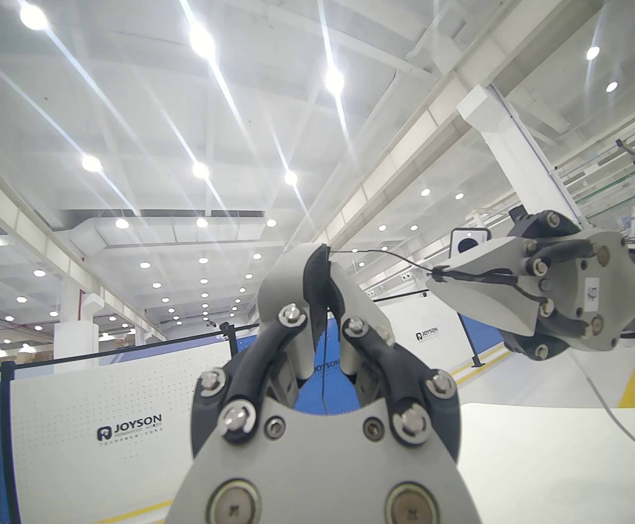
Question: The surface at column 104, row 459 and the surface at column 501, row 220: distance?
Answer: 626.4 cm.

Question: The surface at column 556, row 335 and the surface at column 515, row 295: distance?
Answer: 4.3 cm.

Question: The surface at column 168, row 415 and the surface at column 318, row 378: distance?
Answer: 90.2 cm.

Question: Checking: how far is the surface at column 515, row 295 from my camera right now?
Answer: 14.1 cm.

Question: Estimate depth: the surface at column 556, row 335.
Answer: 14.3 cm.

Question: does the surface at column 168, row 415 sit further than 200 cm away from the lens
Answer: No.

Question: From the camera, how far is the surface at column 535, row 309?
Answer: 13.9 cm.

